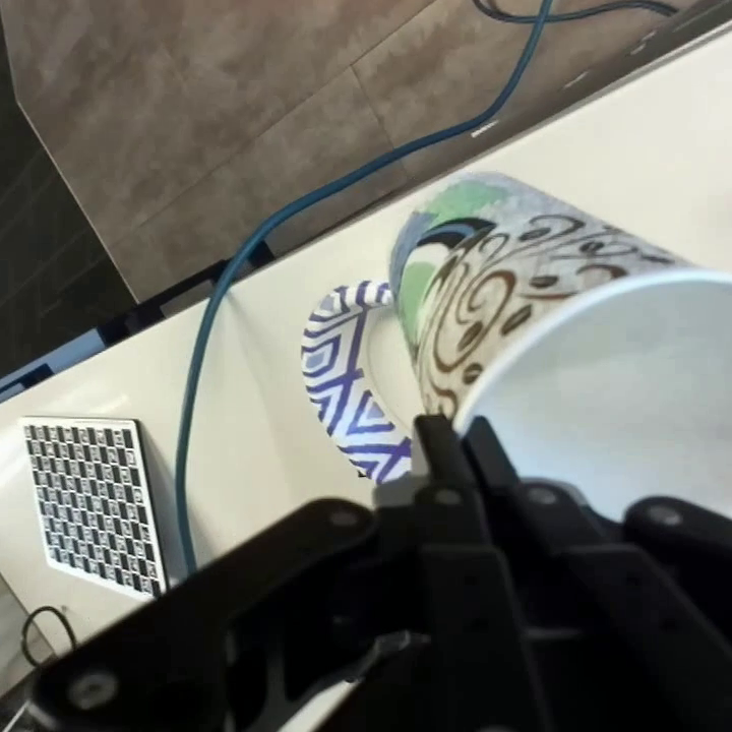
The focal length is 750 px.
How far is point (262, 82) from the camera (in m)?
1.641
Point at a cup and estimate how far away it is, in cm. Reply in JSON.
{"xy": [663, 386], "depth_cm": 19.3}
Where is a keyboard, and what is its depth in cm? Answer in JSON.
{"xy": [95, 498], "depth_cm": 88.3}
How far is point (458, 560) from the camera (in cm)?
10.2
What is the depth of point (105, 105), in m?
2.084
